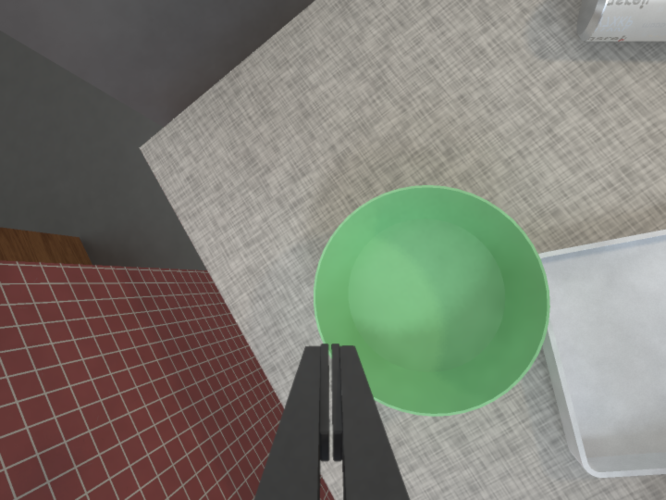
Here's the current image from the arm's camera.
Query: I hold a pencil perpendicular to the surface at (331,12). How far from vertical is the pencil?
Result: Approximately 0 degrees
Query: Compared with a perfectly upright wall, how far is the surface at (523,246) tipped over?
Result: Approximately 3 degrees
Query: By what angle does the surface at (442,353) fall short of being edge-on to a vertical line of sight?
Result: Approximately 90 degrees
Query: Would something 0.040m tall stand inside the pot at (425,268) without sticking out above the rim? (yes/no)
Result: Yes
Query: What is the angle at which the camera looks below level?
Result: Approximately 75 degrees
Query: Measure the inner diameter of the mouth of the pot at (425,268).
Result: Approximately 0.149m
